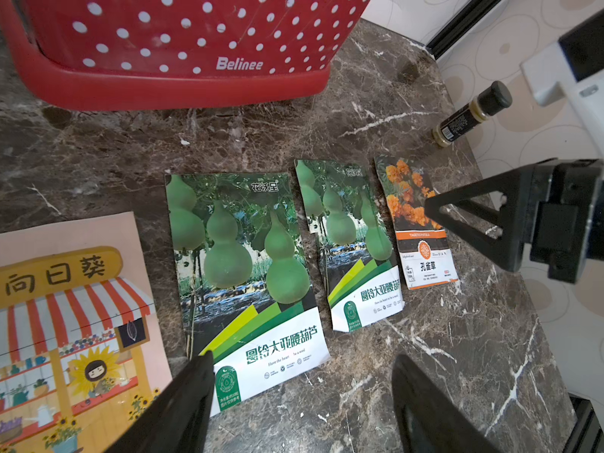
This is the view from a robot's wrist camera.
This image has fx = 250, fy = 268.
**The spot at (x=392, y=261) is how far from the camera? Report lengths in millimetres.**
300

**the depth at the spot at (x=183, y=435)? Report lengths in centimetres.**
7.7

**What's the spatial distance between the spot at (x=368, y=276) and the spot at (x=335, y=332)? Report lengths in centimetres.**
6.6

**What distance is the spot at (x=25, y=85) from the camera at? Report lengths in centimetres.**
16.7

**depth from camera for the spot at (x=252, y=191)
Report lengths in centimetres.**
24.2

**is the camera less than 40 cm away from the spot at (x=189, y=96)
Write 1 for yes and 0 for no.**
1

